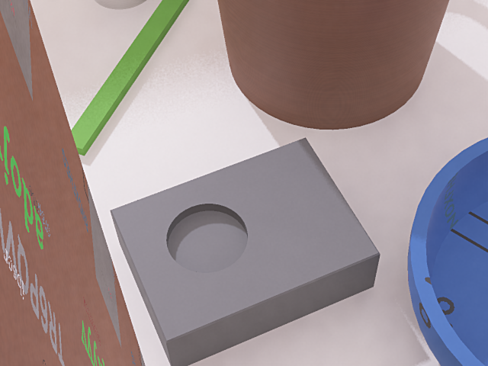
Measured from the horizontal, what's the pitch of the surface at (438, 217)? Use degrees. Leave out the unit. 78
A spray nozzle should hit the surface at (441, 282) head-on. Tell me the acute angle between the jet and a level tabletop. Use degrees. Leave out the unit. 90
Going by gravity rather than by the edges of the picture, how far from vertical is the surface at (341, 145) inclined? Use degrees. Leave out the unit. 90
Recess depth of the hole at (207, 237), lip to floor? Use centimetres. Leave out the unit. 0.4
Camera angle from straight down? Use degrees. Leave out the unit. 36
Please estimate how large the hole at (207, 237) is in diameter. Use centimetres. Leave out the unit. 2.6
